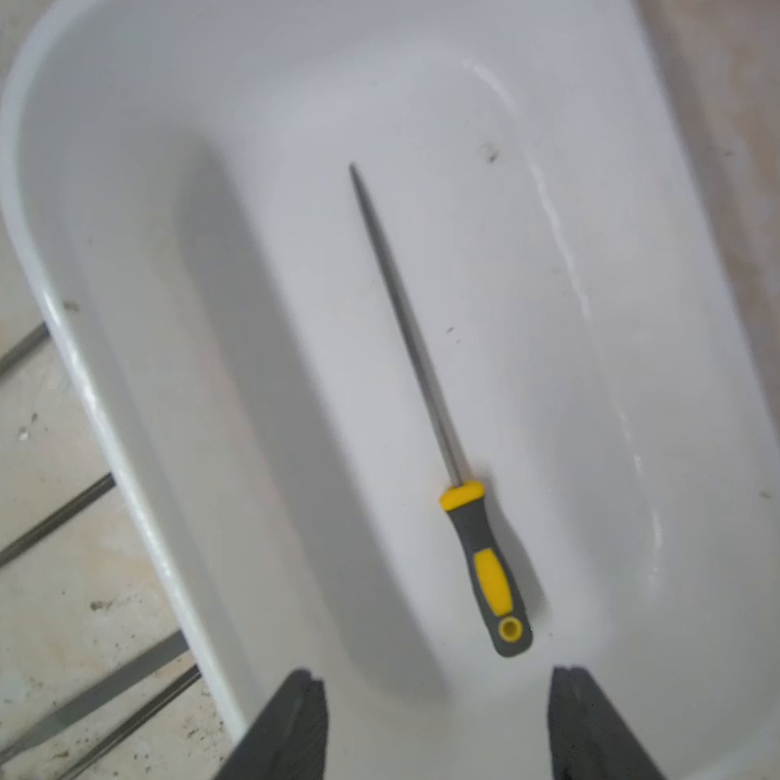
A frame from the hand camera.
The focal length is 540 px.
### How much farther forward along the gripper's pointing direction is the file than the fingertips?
11.6 cm.

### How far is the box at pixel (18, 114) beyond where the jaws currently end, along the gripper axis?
7.9 cm.

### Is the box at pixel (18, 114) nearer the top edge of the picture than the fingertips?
Yes.

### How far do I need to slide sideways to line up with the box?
10.4 cm left.

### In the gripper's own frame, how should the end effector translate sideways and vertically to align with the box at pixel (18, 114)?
10.4 cm left, then 8.0 cm up.

